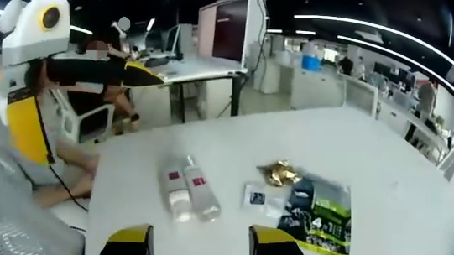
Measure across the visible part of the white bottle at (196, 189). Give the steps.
Actual span ≈ 2.8 cm
Endpoints: (189, 193), (208, 184)
Apparent span = √((208 - 189)² + (193 - 184)²) = 21 px
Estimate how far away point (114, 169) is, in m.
0.312
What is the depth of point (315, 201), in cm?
22.8
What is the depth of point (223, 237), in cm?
19.8
